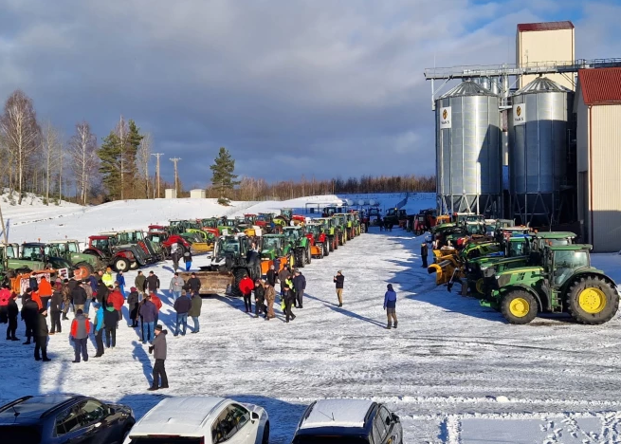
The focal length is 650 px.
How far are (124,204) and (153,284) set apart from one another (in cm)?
5576

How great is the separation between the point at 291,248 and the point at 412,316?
12239 mm

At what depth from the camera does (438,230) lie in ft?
115

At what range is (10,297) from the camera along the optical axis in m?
16.9

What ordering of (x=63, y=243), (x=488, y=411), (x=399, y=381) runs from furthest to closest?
(x=63, y=243) → (x=399, y=381) → (x=488, y=411)

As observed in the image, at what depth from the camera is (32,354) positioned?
1500cm

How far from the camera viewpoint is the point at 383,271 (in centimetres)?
2812

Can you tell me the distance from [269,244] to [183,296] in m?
11.0

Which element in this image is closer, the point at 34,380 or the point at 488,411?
the point at 488,411

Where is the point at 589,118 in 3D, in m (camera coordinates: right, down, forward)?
(14.22, -5.30, 33.28)

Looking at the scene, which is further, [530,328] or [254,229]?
[254,229]

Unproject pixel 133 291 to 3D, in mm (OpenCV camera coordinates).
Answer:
(-4892, 1923, 18002)

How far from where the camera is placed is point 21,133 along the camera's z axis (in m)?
66.7

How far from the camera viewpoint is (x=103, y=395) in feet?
38.4

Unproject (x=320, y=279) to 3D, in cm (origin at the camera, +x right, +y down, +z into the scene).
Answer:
(42, 230, 2615)

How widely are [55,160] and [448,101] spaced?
50.1m

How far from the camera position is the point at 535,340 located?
587 inches

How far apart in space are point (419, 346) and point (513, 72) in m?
43.5

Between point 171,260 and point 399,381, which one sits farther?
point 171,260

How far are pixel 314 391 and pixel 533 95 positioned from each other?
38948 millimetres

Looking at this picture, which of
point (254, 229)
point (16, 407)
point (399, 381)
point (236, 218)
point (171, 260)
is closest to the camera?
point (16, 407)

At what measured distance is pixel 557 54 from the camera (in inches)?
2216

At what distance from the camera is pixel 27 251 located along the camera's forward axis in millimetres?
26898
